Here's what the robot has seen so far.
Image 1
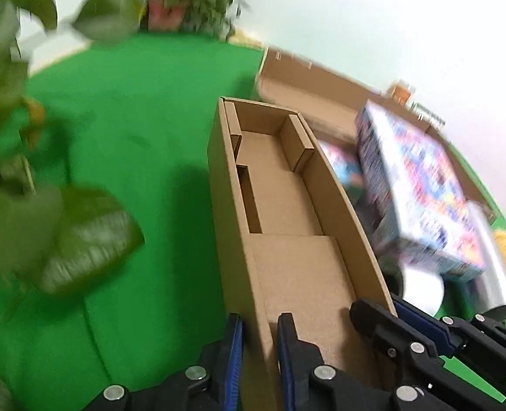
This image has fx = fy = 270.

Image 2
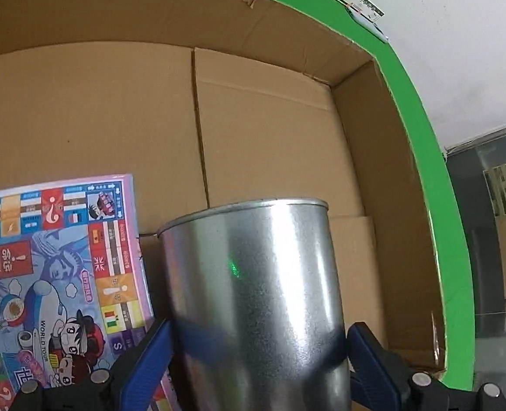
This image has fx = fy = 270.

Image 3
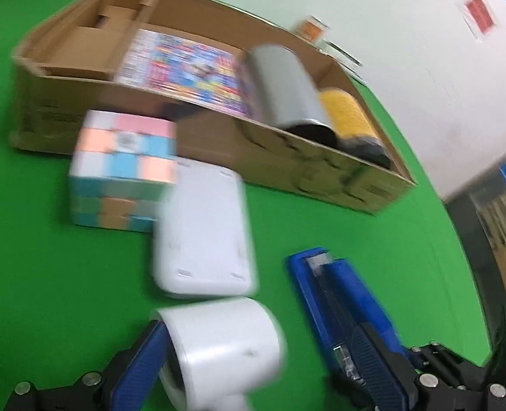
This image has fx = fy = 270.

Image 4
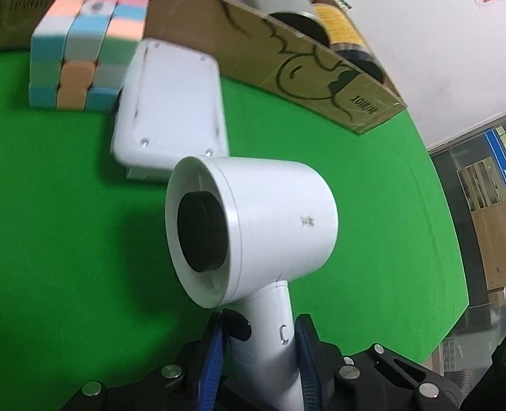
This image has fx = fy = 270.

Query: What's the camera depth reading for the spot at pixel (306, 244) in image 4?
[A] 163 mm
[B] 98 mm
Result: B
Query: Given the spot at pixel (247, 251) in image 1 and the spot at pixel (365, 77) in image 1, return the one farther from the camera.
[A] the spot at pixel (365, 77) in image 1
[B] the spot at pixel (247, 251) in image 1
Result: A
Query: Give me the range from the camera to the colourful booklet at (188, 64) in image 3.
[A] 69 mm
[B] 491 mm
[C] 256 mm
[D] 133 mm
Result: C
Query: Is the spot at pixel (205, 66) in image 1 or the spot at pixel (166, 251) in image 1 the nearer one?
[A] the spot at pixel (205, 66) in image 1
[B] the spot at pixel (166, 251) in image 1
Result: B
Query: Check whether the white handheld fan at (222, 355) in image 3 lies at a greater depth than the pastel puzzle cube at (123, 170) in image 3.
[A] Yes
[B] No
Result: B
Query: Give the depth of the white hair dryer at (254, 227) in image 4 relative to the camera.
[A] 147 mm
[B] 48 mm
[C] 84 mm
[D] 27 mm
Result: C
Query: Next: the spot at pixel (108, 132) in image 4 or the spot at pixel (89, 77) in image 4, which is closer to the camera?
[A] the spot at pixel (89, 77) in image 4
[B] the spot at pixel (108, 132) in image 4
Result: A
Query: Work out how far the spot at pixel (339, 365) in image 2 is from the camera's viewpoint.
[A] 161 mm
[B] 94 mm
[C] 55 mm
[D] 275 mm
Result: B
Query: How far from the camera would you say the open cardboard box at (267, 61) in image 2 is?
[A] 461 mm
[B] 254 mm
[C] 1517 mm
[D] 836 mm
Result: B
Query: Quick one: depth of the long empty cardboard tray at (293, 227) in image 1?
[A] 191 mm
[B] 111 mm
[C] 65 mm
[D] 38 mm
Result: A
